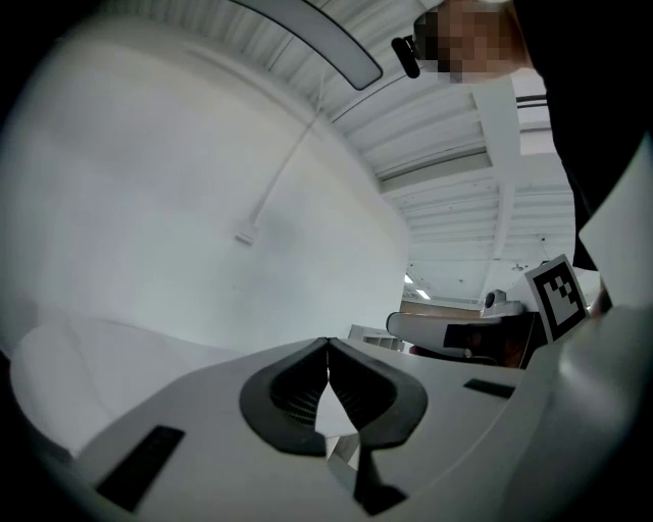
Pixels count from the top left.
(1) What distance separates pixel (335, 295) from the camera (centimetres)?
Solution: 108.0 centimetres
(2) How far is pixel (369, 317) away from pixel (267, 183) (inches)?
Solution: 52.9 inches
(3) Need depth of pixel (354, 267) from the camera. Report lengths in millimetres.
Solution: 1215 millimetres
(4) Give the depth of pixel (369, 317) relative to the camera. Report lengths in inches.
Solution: 53.7 inches
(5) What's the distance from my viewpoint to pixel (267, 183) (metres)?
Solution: 0.765 metres
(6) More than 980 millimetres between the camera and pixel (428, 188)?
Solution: Yes
